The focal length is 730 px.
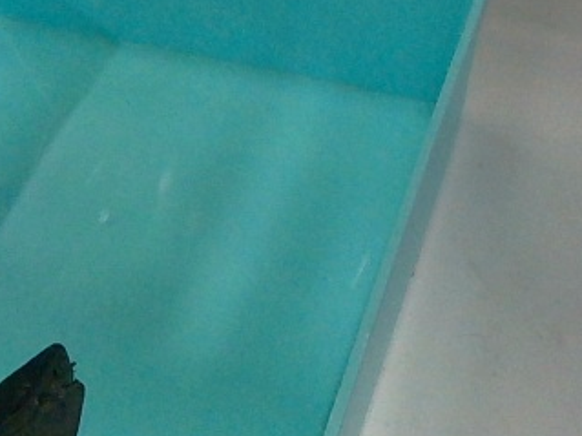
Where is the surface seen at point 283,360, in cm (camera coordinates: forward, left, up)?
(31.4, 0.3, -6.0)

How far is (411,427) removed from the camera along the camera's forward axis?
0.290 metres

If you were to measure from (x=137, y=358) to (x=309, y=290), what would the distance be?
0.081 m

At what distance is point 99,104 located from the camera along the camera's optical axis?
1.354 feet

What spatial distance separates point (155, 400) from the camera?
31.3 cm

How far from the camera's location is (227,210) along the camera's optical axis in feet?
1.182

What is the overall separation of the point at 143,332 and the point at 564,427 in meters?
0.182

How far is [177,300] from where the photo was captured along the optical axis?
338mm

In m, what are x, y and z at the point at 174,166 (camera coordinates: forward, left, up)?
(0.381, 0.060, 0.027)

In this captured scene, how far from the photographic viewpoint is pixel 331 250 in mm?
339

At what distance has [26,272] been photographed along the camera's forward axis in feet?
1.184

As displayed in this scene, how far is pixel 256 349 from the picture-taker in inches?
12.55

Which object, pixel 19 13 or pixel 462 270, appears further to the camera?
pixel 19 13

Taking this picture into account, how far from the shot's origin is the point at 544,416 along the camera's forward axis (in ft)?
0.941

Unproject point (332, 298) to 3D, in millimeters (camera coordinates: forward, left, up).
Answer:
(326, -19, -35)

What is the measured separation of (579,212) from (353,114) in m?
0.121

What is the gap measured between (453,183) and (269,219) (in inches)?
3.54

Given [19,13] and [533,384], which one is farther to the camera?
[19,13]

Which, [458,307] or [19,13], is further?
[19,13]

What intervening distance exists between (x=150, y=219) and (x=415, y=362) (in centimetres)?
14.7

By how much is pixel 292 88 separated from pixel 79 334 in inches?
6.54
